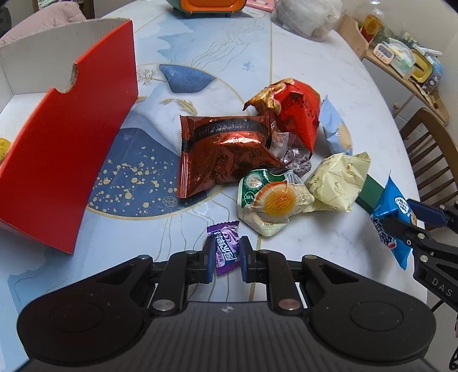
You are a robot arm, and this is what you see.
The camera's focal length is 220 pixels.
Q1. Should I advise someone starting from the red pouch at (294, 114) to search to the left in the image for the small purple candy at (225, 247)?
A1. yes

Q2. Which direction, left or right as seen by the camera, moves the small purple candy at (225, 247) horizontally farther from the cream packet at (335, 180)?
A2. left

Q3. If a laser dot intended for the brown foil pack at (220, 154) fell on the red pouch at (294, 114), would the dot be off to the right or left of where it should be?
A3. right

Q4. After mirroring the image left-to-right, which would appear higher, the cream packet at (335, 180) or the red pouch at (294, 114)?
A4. the red pouch

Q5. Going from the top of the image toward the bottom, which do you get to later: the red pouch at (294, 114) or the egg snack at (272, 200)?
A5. the egg snack

